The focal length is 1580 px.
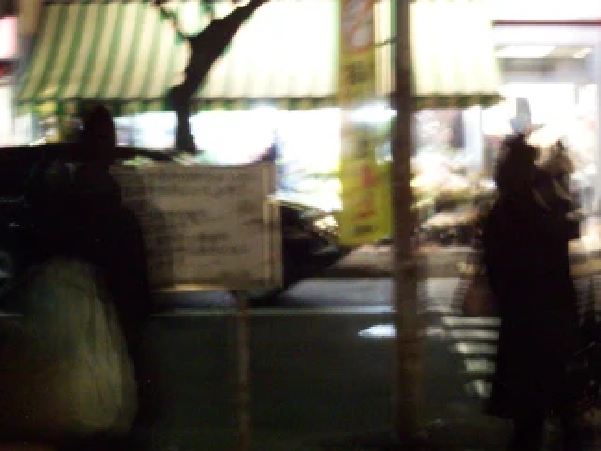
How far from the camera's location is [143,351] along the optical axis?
6.96 m

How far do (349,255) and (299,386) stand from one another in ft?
30.2

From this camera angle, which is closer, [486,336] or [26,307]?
[26,307]

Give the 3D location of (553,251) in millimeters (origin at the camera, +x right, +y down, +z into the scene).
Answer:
(1178, 121, 7311)

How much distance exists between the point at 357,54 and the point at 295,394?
3700 millimetres

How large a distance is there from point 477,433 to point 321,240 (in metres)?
7.96

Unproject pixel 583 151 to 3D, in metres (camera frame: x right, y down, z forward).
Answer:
(4.98, -1.31, 27.68)

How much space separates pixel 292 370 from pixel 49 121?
42.0 feet

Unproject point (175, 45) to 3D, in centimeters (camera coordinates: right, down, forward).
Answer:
(-195, -281, 2487)

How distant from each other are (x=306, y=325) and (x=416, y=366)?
6.37 metres

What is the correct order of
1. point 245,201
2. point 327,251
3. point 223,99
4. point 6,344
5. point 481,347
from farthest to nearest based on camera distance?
point 223,99, point 327,251, point 481,347, point 245,201, point 6,344

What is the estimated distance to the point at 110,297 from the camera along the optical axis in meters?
6.39

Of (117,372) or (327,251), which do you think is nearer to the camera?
(117,372)

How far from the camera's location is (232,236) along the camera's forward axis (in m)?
8.43

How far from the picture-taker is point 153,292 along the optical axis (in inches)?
295

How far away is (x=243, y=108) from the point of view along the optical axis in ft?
80.6

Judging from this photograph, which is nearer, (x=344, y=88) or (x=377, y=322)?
(x=344, y=88)

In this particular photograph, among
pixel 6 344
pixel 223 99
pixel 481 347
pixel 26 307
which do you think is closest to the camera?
pixel 6 344

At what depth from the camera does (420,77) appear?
23911 mm

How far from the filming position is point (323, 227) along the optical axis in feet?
60.1

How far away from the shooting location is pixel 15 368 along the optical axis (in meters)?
4.21

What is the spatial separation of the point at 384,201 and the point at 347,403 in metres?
2.69

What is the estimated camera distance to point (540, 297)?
23.9 feet
